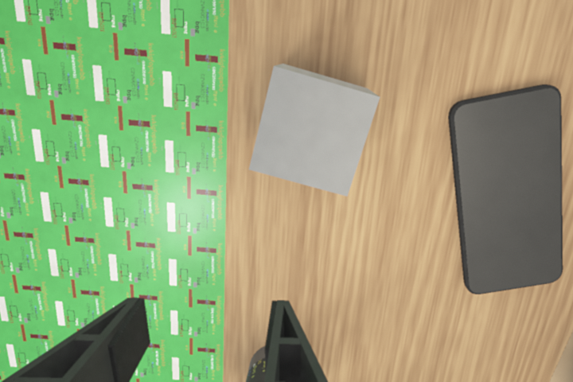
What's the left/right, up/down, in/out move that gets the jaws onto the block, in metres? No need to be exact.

0.03 m right, 0.03 m up and 0.12 m forward

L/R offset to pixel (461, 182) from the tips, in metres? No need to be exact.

0.13 m right

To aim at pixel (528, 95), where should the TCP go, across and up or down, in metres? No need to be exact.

0.17 m right and 0.05 m up

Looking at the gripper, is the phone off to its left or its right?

right

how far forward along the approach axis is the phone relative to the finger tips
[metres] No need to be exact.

0.16 m

